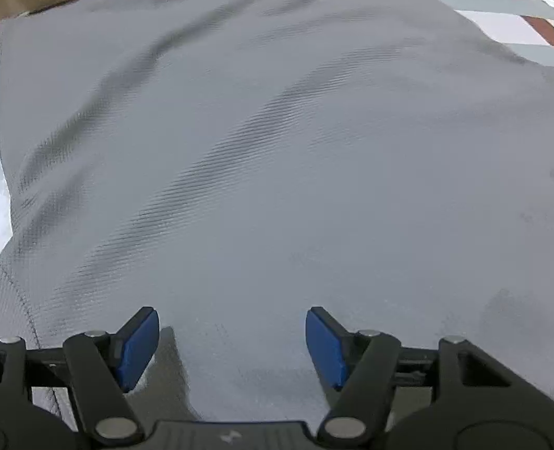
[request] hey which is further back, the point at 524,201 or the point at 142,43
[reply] the point at 142,43
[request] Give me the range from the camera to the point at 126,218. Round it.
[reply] 23 cm
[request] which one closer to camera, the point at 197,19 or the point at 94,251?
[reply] the point at 94,251
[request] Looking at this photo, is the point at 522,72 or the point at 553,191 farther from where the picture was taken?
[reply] the point at 522,72
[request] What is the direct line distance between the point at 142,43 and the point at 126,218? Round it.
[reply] 21 cm
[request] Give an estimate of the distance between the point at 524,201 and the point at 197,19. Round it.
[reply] 34 cm
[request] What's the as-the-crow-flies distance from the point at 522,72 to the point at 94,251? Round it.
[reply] 42 cm
